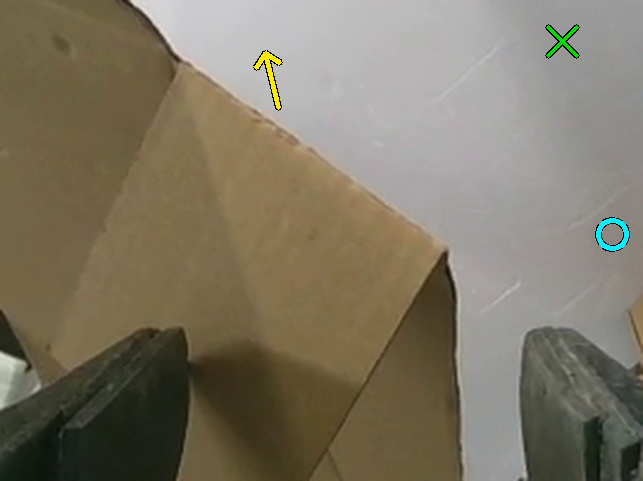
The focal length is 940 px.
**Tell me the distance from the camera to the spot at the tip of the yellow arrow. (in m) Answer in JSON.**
{"result_m": 0.93}

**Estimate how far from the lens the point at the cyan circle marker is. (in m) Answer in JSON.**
{"result_m": 0.93}

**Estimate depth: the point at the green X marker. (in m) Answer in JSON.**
{"result_m": 0.89}

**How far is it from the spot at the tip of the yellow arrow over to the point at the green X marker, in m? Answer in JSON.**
{"result_m": 0.29}

